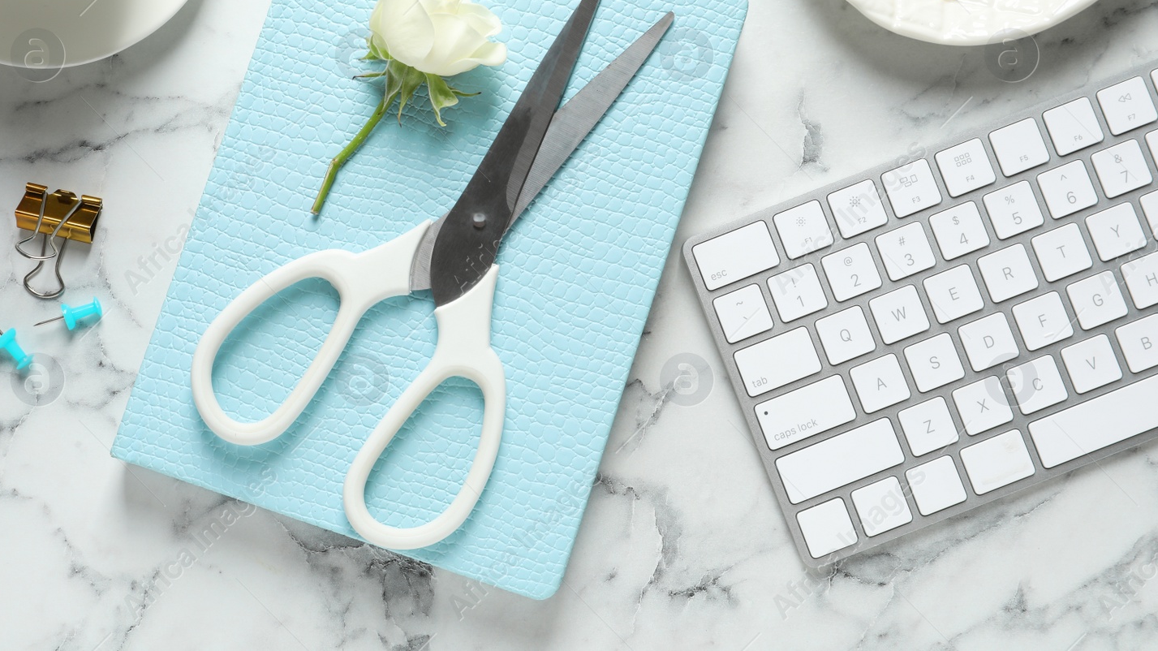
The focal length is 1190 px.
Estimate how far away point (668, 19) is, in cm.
39.0
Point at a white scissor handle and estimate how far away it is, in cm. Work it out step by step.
Location: (441, 367)
Edge pixels: (386, 546), (496, 265)
Apparent size = sqrt((496 - 386)^2 + (546 - 265)^2) = 302 px
Actual size ≈ 9.6 cm
Distance from the camera = focal length * actual size / apparent size = 1190 * 9.6 / 302 = 37.8 cm
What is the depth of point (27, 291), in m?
0.407
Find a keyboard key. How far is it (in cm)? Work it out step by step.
Location: (840, 460)
Edge pixels: (782, 482), (898, 440)
Apparent size = sqrt((898 - 782)^2 + (482 - 440)^2) = 123 px
Actual size ≈ 4.2 cm
Distance from the camera = focal length * actual size / apparent size = 1190 * 4.2 / 123 = 40.6 cm
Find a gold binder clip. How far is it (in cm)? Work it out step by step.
Location: (54, 226)
Edge pixels: (33, 294), (66, 190)
Apparent size = sqrt((66 - 33)^2 + (294 - 190)^2) = 109 px
Actual size ≈ 3.7 cm
Distance from the camera = focal length * actual size / apparent size = 1190 * 3.7 / 109 = 40.4 cm
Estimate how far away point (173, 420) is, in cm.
38.9
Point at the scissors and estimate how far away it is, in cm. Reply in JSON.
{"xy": [441, 273], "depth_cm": 38.0}
